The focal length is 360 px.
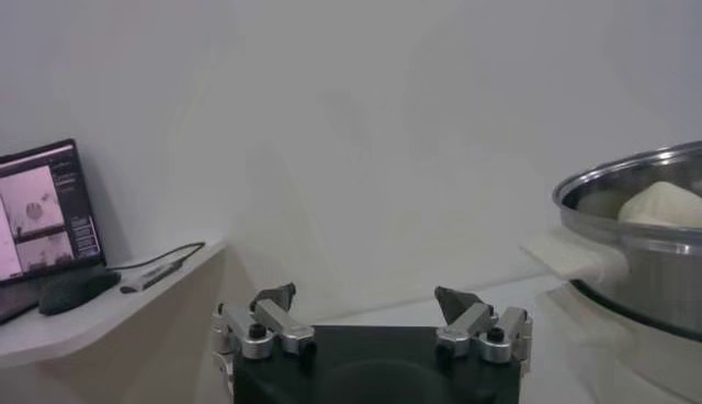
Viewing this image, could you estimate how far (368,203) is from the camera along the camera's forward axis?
2.143ft

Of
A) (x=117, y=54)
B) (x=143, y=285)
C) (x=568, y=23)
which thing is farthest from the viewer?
(x=117, y=54)

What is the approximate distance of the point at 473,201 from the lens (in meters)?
0.635

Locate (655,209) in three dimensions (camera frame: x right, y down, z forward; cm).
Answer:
(29.0, 0.5, 34.2)

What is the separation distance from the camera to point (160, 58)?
2.115ft

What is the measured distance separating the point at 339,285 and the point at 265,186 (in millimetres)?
232

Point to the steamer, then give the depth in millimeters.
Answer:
(636, 237), 233 millimeters

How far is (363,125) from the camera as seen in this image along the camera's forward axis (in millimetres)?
631

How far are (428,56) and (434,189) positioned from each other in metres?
0.224

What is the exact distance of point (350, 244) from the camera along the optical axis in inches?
26.32

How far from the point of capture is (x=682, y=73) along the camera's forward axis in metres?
0.566

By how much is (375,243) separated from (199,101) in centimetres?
41.1

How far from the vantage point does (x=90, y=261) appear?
683 millimetres

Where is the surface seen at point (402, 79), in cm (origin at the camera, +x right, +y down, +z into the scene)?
(8.4, -21.0, 61.3)

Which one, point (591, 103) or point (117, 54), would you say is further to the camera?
point (117, 54)

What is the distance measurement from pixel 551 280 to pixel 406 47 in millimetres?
466

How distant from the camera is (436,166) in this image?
0.631 metres
